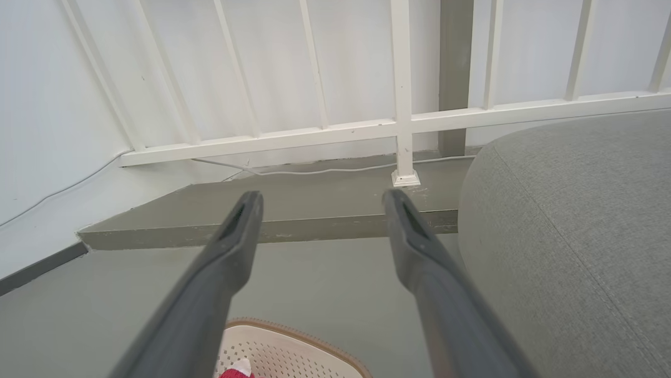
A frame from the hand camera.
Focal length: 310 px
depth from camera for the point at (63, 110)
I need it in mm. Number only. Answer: 771
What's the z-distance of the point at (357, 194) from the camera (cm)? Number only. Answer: 87.0
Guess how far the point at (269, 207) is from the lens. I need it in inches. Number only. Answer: 34.1
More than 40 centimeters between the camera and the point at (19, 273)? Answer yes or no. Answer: Yes
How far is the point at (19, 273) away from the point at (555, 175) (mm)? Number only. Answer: 1325
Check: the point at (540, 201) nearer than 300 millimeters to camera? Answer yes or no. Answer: No
